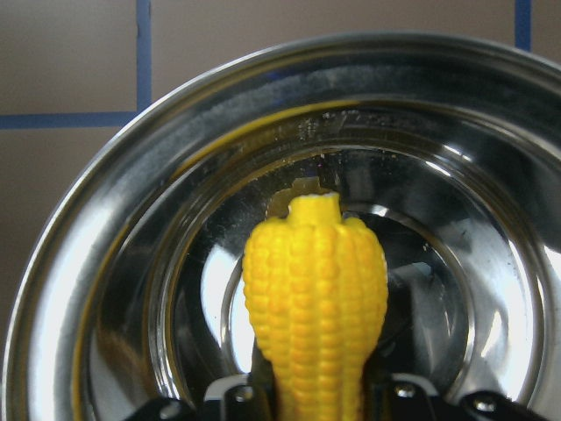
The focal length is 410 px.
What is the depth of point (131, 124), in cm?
16.2
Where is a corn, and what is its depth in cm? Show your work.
Location: (316, 276)
Edge pixels: (247, 306), (386, 306)
Size in pixels = 386 - 247 = 139 px
Real size ≈ 4.9 cm
Depth = focal length × real size / size in pixels = 410 × 4.9 / 139 = 14.5 cm
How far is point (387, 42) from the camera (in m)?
0.156
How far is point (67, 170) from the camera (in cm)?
27.2
